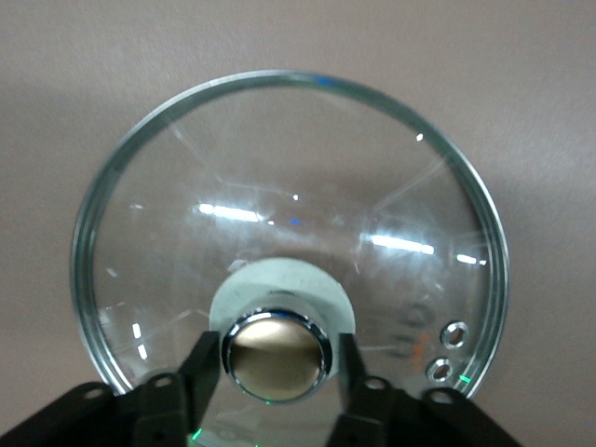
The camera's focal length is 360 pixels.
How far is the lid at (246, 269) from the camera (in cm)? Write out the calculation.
Real span ≈ 24.1 cm
Edge pixels: (81, 324), (485, 190)
Span in pixels = sqrt((485 - 81)^2 + (324 - 190)^2) = 426 px
Depth = focal length * real span / span in pixels = 360 * 24.1 / 426 = 20.4 cm
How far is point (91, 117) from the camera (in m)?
0.19
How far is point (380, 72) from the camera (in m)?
0.18
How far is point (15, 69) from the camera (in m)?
0.19
